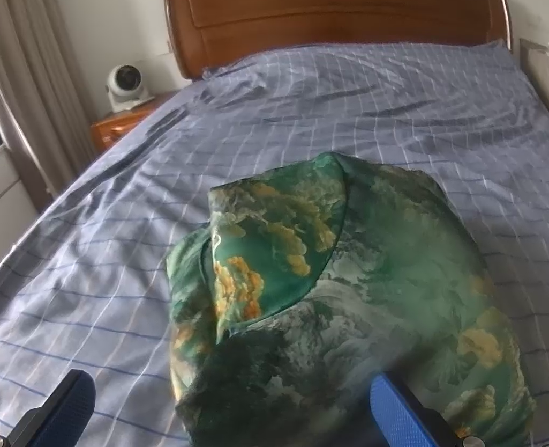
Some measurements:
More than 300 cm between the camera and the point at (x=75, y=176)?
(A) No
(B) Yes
A
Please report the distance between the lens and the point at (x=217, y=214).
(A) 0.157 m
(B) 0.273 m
B
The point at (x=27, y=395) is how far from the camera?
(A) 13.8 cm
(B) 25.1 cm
B
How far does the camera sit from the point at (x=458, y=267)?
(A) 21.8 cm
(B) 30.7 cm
A
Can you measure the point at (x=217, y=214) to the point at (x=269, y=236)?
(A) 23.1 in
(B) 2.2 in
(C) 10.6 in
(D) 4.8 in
B
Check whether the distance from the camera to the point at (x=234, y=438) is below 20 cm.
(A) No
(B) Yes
B
